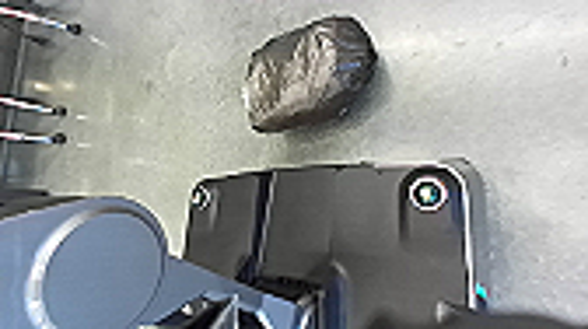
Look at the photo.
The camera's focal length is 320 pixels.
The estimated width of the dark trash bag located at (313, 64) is 348 millimeters.
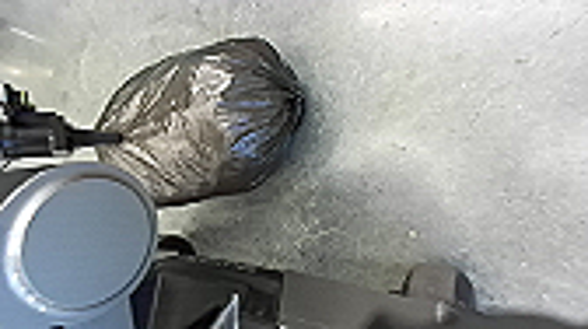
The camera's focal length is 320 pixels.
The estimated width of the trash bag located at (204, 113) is 229 millimeters.
